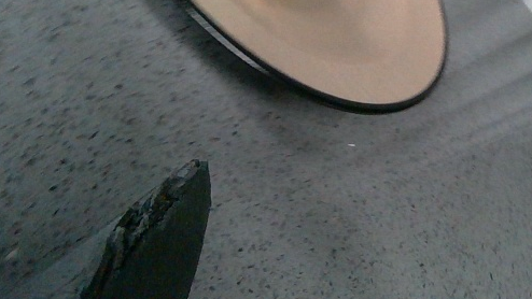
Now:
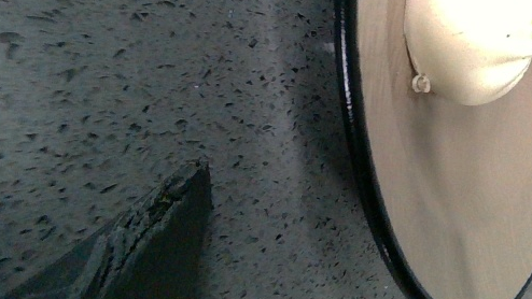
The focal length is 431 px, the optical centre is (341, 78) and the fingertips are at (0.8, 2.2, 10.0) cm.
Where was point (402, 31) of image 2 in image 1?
out of view
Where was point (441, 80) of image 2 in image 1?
out of view
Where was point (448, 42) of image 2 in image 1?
out of view
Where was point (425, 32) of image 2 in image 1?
out of view
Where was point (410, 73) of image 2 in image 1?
out of view
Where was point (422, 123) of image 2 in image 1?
[289, 18]
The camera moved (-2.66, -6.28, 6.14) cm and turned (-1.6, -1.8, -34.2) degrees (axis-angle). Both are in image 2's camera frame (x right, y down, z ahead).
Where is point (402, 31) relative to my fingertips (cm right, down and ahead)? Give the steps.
Match in image 1: out of view, so can't triangulate
Depth by eye ≈ 14.9 cm
Right of the camera = (x − centre x) × depth ÷ focal length = (402 − 341) × 14.9 ÷ 431 = 2.1 cm
Down from the camera = (y − centre y) × depth ÷ focal length = (31 − 78) × 14.9 ÷ 431 = -1.6 cm
Offset = (right, down, depth) − fingertips = (2.1, -1.6, 14.9) − (0.8, 2.2, 10.0) = (1.3, -3.8, 4.9) cm
If I closed now, would that point be between the fingertips? no
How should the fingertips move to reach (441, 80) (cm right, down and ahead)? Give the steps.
Match in image 1: out of view, so can't triangulate
Depth by eye ≈ 14.6 cm
Right of the camera = (x − centre x) × depth ÷ focal length = (441 − 341) × 14.6 ÷ 431 = 3.4 cm
Down from the camera = (y − centre y) × depth ÷ focal length = (80 − 78) × 14.6 ÷ 431 = 0.1 cm
Offset = (right, down, depth) − fingertips = (3.4, 0.1, 14.6) − (0.8, 2.2, 10.0) = (2.6, -2.1, 4.6) cm
If I closed now, would that point be between the fingertips? no
